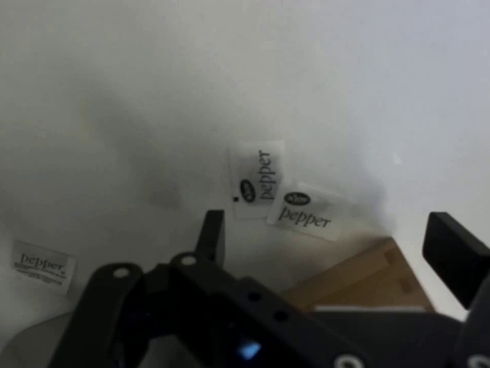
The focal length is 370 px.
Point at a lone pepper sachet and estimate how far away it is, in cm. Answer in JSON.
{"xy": [44, 267], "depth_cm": 20.6}
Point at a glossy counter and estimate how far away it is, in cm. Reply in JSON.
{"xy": [383, 76], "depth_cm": 15.7}
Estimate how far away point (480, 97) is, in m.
0.16
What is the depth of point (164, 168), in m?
0.18
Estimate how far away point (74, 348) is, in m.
0.08
